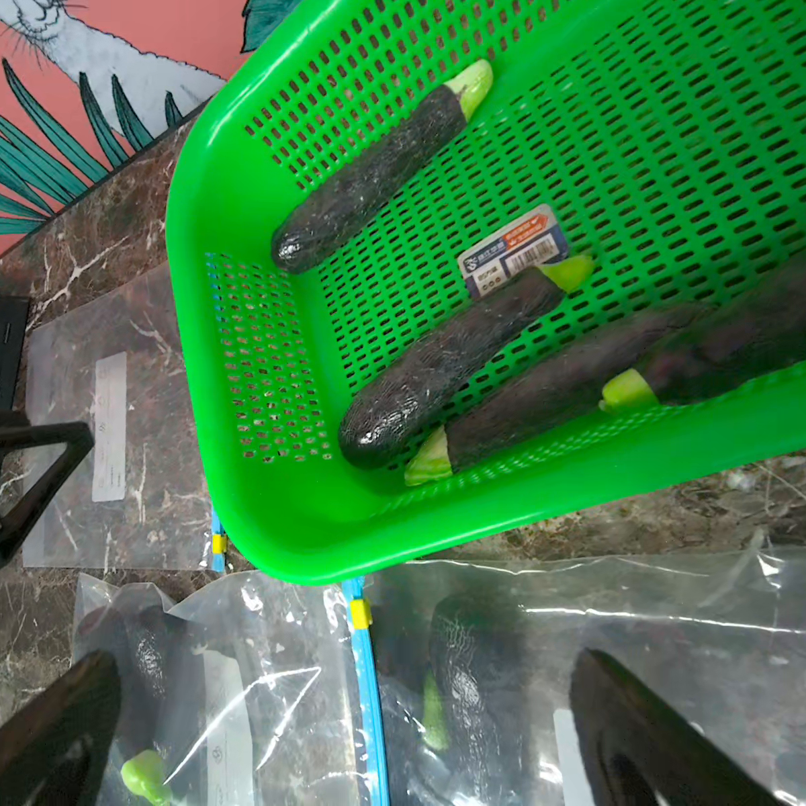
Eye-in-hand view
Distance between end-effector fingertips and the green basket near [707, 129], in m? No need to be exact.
0.28 m away.
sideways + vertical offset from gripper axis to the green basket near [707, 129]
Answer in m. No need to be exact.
You'd move 0.17 m to the right and 0.11 m up.
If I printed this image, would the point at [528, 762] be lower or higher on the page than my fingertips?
The point at [528, 762] is lower in the image.
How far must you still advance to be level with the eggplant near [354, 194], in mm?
Approx. 254 mm.
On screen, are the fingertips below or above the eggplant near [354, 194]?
The fingertips appear below the eggplant near [354, 194] in the frame.
